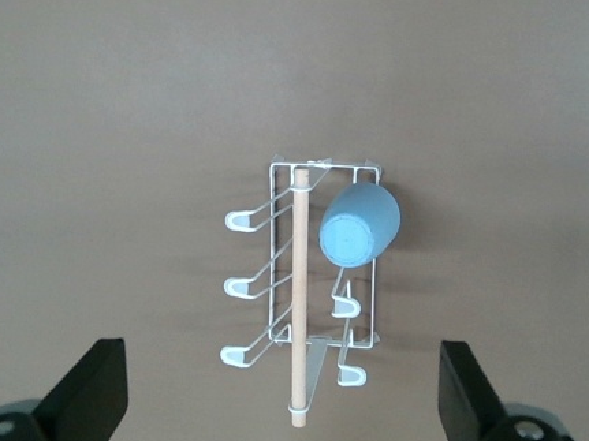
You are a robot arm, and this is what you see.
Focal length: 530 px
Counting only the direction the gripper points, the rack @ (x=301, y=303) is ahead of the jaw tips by 0.322 m.
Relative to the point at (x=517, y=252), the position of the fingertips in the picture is lower.
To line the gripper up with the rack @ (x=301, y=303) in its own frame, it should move 0.004 m to the left and 0.089 m down.
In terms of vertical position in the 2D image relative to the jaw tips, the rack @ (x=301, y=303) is further up.
